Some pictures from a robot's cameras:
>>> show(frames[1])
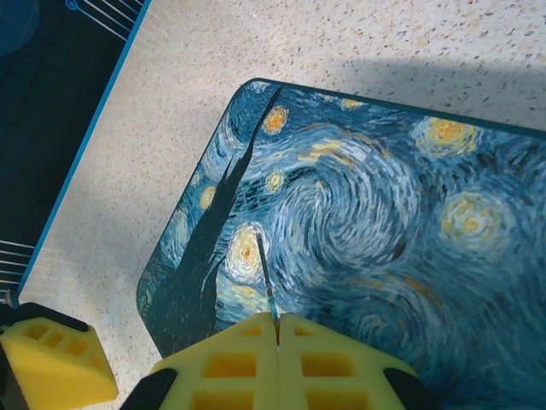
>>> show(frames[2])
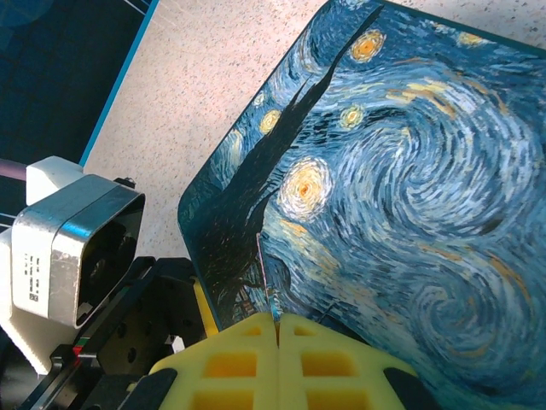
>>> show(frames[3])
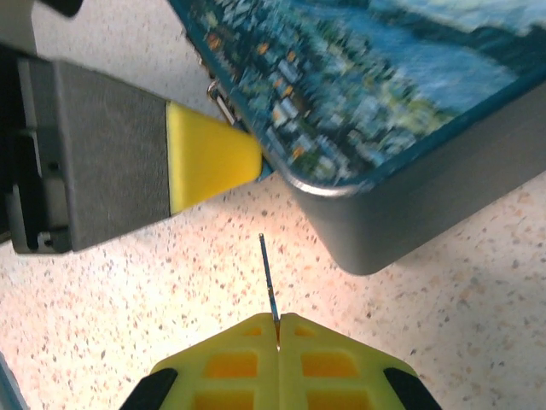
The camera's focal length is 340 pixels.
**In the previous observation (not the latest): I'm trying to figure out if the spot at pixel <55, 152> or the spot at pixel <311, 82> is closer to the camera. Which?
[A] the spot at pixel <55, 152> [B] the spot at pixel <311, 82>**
[B] the spot at pixel <311, 82>

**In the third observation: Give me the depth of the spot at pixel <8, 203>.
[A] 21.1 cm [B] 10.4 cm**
[B] 10.4 cm

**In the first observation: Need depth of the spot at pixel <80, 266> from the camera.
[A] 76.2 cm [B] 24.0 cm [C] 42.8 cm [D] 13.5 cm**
[C] 42.8 cm

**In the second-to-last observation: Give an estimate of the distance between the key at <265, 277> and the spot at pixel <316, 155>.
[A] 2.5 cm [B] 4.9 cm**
[B] 4.9 cm

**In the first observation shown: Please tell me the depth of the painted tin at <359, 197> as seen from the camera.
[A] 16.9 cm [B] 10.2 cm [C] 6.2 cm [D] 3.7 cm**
[B] 10.2 cm

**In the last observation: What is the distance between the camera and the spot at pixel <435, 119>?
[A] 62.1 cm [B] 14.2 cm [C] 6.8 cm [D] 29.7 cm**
[C] 6.8 cm

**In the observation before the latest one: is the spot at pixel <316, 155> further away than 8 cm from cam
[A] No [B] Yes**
[B] Yes

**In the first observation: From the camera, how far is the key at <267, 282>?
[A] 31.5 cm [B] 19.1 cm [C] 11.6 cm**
[C] 11.6 cm

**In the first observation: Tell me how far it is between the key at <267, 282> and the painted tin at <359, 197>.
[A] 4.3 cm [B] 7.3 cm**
[A] 4.3 cm

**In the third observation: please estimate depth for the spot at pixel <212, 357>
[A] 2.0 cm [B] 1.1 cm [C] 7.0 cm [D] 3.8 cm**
[C] 7.0 cm

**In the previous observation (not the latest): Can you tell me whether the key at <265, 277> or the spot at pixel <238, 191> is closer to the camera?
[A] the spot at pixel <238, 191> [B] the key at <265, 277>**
[B] the key at <265, 277>

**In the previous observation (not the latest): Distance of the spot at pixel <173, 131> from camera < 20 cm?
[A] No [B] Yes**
[A] No

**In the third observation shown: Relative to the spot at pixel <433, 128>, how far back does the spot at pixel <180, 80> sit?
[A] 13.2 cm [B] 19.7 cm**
[B] 19.7 cm

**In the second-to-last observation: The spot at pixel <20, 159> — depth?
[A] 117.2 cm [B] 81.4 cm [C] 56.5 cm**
[C] 56.5 cm

